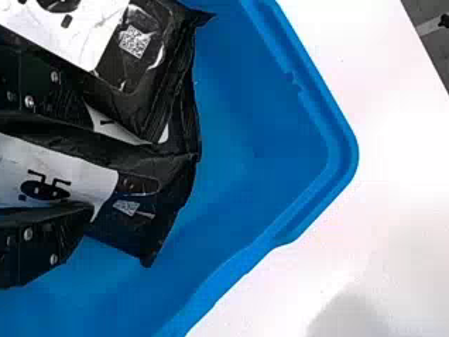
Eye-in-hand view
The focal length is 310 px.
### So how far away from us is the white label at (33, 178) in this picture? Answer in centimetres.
16 cm

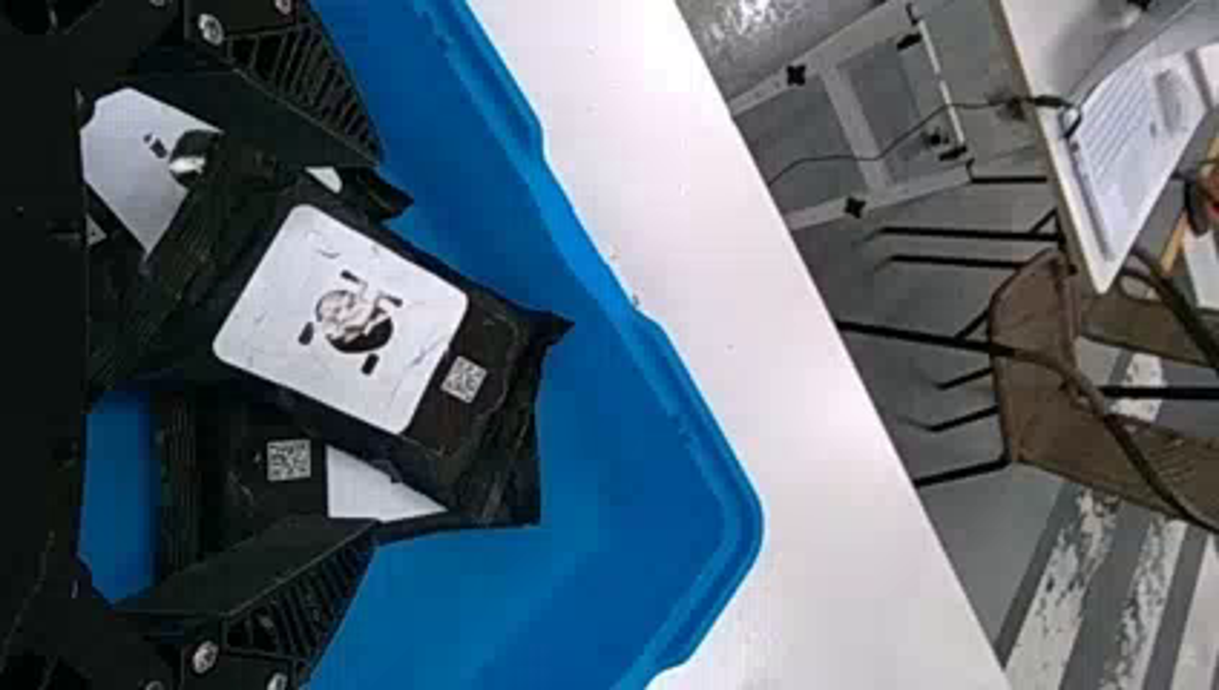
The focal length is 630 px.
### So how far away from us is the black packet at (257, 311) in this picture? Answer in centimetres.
19 cm

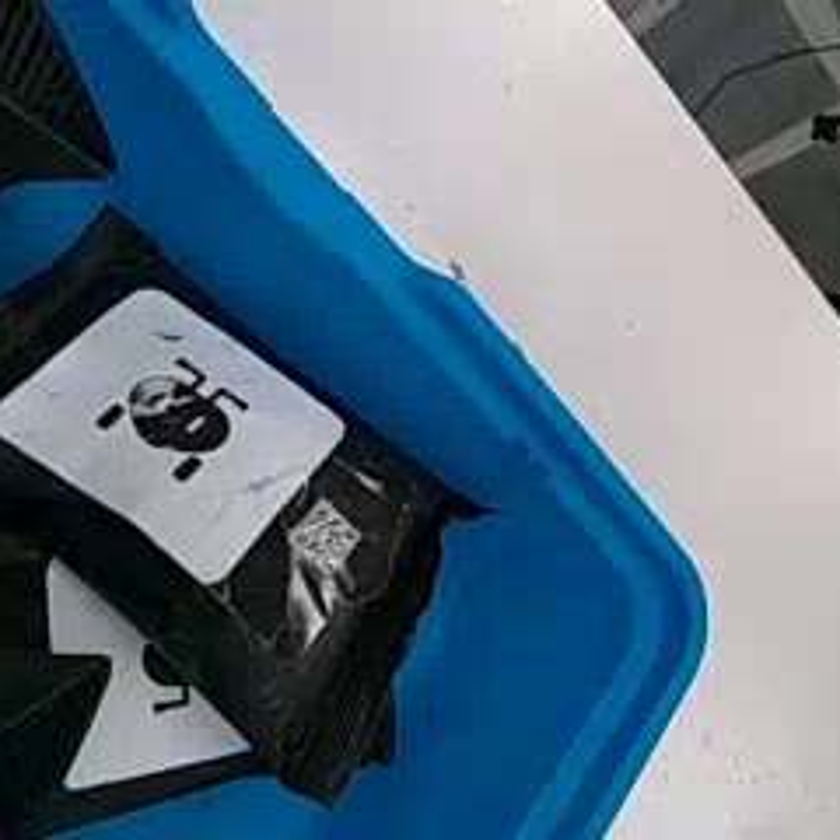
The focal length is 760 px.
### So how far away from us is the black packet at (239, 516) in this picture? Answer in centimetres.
17 cm

